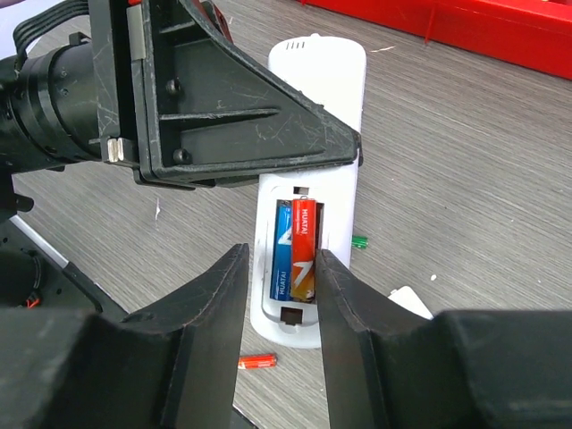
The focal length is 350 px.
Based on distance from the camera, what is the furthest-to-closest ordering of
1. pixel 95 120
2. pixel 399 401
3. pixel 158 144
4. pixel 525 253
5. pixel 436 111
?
pixel 436 111
pixel 525 253
pixel 95 120
pixel 158 144
pixel 399 401

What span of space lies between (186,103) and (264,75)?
0.04 m

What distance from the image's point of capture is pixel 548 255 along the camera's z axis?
286mm

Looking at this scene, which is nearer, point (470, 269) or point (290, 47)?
point (290, 47)

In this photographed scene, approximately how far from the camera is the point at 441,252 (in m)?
0.30

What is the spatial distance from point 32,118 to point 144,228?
213 mm

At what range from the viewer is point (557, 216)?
29.2cm

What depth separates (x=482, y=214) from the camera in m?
0.30

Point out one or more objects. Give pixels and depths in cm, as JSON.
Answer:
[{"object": "blue battery", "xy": [282, 258], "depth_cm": 15.2}]

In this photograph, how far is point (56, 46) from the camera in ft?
1.52

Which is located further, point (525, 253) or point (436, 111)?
point (436, 111)

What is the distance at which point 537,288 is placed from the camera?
281 millimetres

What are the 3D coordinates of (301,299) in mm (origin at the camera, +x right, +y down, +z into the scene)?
(6, 37, 152)

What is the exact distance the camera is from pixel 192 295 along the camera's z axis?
0.09 metres

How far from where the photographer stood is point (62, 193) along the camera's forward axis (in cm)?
39.9

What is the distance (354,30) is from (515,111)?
182 millimetres

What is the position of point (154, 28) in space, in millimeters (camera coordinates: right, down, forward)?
(-54, -75, 140)

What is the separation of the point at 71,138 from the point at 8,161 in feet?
0.16
